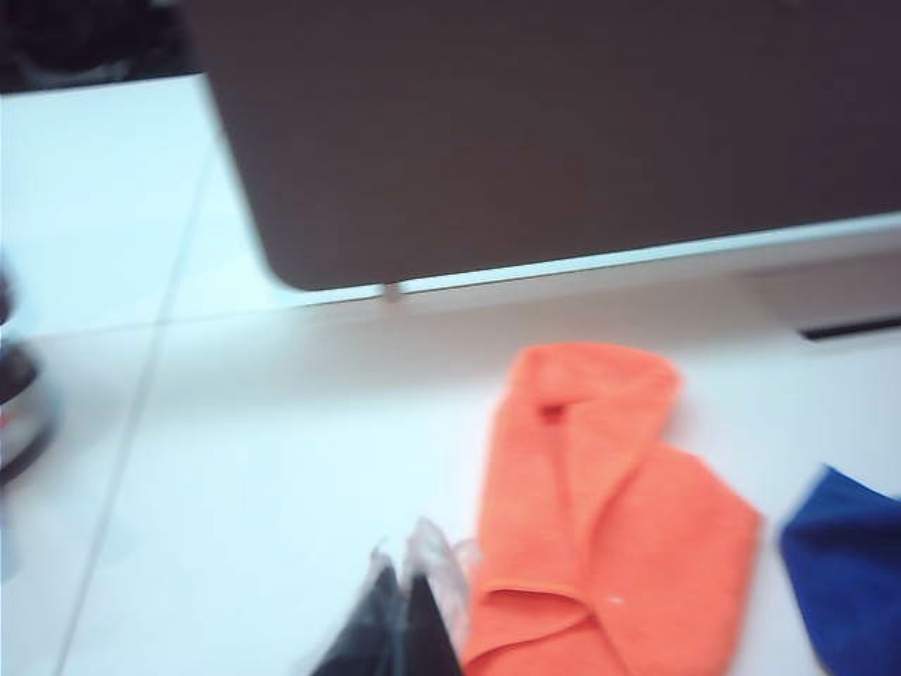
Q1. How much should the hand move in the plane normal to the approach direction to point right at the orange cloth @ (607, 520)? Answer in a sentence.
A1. The in-plane displacement from the gripper axis to the orange cloth @ (607, 520) amounts to 3.6 in right and 7.5 in down.

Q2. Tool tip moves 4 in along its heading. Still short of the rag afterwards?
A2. Yes

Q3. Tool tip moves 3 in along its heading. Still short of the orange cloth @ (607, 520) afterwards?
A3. Yes

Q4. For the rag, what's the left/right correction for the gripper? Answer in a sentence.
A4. The left/right gap between the gripper fingers and the rag measures 8.6 in right.

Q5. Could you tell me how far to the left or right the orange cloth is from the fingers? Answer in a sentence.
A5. The left/right displacement of the orange cloth relative to the tool tip is 3.6 in right.

